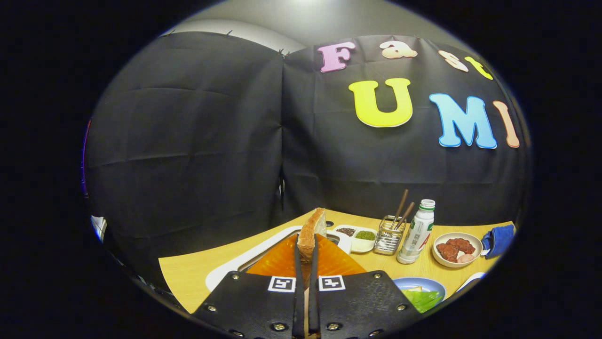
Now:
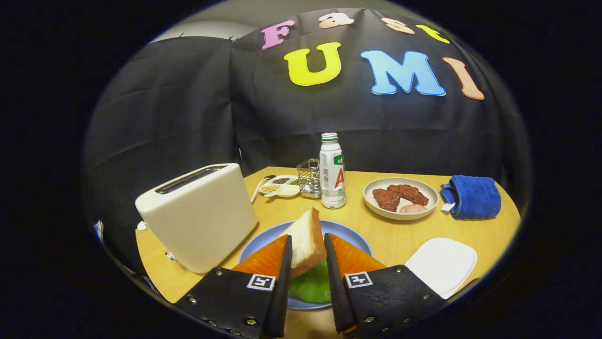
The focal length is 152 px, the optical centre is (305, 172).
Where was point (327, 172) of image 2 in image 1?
[418, 237]
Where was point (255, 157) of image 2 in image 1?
[303, 195]
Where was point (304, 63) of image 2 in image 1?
[373, 99]
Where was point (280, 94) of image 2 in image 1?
[344, 130]
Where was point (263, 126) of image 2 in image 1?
[319, 163]
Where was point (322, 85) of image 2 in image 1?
[392, 129]
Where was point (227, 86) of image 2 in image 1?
[279, 109]
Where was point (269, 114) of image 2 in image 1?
[329, 151]
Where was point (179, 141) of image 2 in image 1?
[220, 164]
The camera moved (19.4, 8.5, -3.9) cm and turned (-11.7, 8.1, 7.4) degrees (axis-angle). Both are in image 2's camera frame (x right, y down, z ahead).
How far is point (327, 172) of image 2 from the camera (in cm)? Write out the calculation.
In image 1: (418, 237)
Lens distortion: too large to triangulate
Depth by eye ≈ 35.1 cm
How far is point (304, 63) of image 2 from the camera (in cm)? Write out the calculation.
In image 1: (373, 99)
Lens distortion: too large to triangulate
Depth by eye ≈ 58.4 cm
